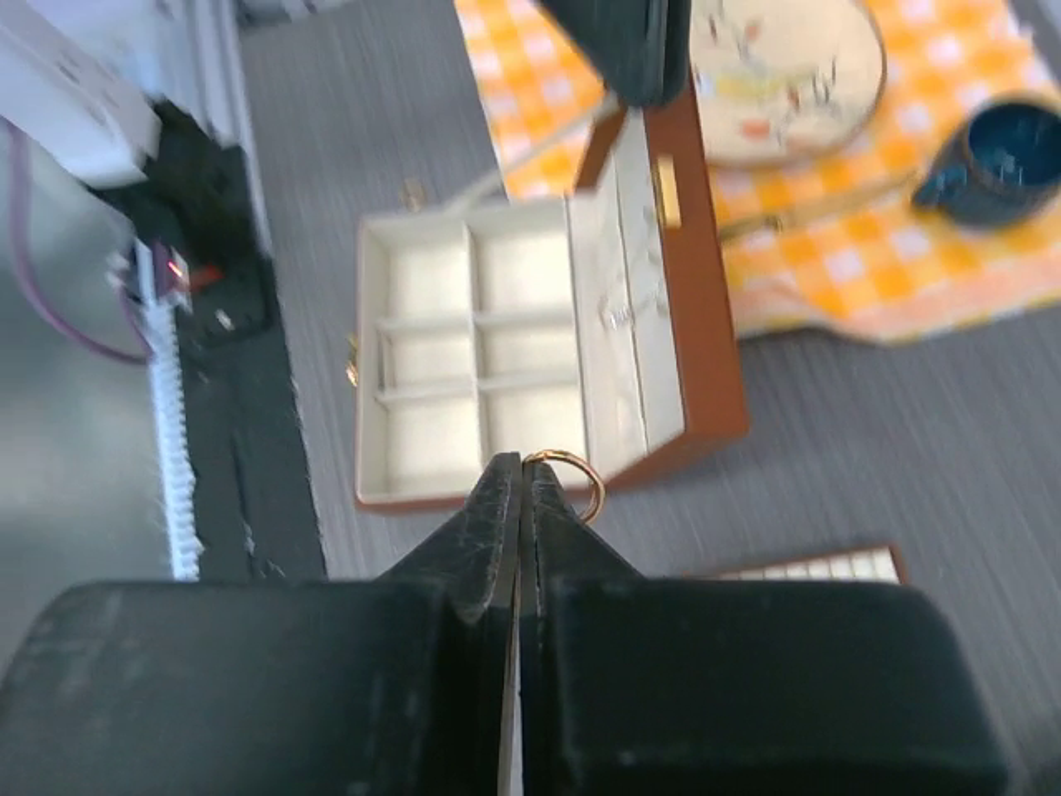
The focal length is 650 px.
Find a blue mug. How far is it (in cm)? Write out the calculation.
Pixel: (988, 186)
Edge pixels: (986, 108), (986, 226)
Apparent size = 226 - 108 = 118 px
True size ≈ 8.4 cm
Depth = focal length · true size / apparent size = 650 · 8.4 / 118 = 46.3 cm
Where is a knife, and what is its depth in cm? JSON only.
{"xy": [789, 216], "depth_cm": 52.4}
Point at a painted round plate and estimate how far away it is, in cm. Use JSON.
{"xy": [786, 70], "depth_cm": 54.9}
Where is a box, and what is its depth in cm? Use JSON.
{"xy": [554, 322], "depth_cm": 52.0}
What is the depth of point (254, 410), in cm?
54.9
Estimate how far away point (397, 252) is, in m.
0.551
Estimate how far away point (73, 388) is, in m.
0.580
